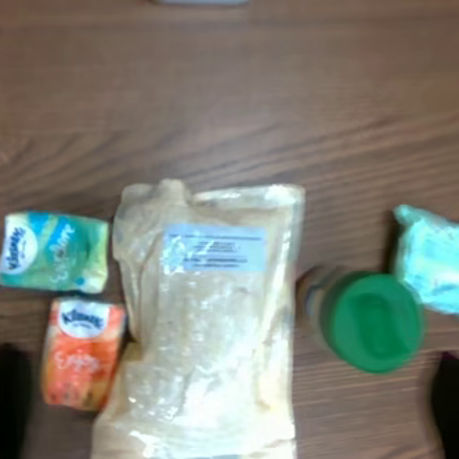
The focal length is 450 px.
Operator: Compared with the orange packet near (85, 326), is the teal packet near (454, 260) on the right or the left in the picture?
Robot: right
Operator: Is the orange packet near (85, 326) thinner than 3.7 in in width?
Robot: yes
